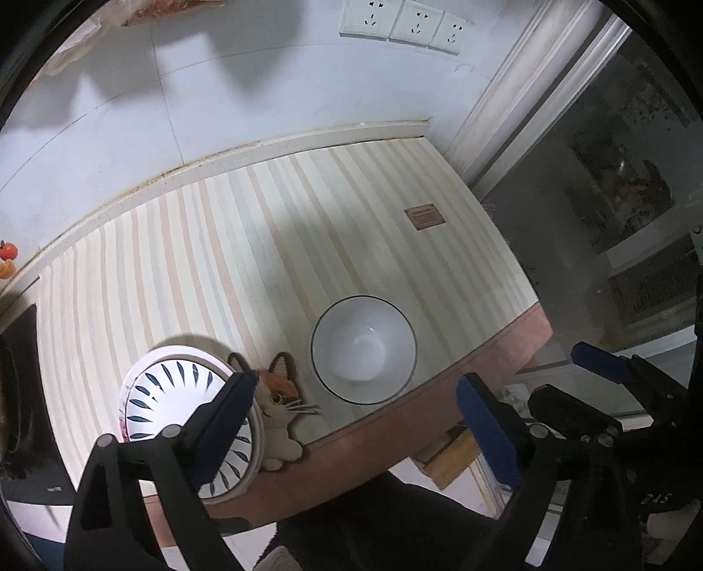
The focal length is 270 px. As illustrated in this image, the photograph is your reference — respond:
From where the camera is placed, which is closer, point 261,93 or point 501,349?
point 261,93

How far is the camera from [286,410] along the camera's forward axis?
320 millimetres

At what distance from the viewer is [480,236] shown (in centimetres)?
48.2

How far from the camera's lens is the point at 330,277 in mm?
391

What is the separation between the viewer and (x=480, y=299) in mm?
433

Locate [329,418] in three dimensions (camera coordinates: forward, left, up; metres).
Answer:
(0.328, 0.032, -0.160)

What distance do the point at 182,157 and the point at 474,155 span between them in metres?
0.590

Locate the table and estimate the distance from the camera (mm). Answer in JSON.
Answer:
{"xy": [273, 246], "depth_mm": 388}

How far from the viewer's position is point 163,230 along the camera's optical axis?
35.9 centimetres

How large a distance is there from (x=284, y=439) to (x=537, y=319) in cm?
49.7

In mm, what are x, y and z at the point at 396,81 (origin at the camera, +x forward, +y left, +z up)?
(381, -82, 407)

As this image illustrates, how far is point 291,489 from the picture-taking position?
284 mm

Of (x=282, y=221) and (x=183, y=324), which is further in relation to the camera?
(x=282, y=221)

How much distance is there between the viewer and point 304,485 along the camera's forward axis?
0.952ft

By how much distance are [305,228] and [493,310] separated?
35.0 centimetres

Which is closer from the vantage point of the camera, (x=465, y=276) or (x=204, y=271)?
(x=204, y=271)

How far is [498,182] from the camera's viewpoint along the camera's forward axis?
1.723ft

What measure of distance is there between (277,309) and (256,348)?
0.199 ft
